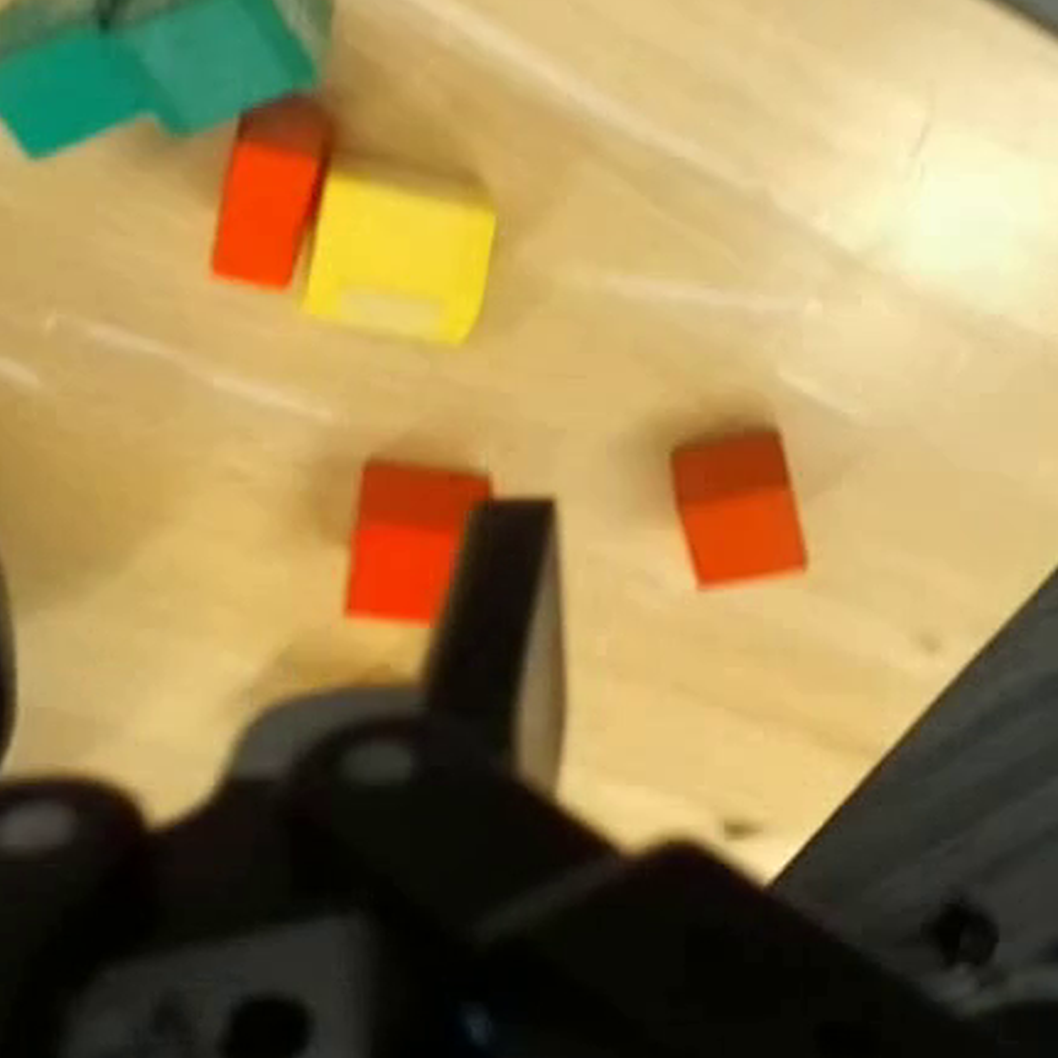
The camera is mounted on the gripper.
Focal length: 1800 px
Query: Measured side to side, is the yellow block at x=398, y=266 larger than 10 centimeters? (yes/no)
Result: No.
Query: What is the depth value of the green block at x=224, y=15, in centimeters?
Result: The camera is 37.2 centimeters from the green block at x=224, y=15.
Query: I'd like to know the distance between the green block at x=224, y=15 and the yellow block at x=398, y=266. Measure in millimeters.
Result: About 73 millimeters.
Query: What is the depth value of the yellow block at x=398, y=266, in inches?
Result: About 16.7 inches from the camera.
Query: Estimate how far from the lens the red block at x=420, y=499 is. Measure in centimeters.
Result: 50.0 centimeters or so.
